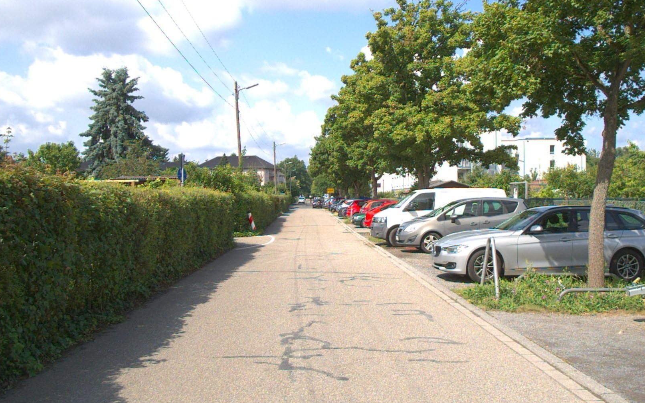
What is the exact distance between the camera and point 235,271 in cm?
1394

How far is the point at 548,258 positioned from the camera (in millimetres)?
12232

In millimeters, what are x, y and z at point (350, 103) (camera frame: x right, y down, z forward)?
(1035, -3457, 23894)

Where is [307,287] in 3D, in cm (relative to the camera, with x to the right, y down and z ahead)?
(-28, 146, 1148)

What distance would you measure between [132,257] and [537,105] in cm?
796

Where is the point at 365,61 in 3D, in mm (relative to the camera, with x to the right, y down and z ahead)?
(1751, -5418, 26019)

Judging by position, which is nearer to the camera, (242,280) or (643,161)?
(242,280)

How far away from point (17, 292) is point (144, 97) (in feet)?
187

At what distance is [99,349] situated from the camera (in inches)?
259

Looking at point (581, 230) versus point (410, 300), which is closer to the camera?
point (410, 300)

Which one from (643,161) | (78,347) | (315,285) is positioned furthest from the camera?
(643,161)

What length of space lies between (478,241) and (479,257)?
31 cm

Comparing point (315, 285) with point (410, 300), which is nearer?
point (410, 300)

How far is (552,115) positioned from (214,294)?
7.59m

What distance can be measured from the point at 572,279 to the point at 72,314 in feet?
26.0

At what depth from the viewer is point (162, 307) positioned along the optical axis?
9.24 metres

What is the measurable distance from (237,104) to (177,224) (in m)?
23.5

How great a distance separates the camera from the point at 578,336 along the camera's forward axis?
7328mm

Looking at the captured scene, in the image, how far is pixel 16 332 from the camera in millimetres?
5467

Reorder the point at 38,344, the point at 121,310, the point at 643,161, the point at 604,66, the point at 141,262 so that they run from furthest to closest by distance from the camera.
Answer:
1. the point at 643,161
2. the point at 604,66
3. the point at 141,262
4. the point at 121,310
5. the point at 38,344

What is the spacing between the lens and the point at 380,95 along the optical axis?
2424cm

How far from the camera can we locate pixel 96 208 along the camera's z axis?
7.53 meters

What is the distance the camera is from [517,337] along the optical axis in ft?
24.1
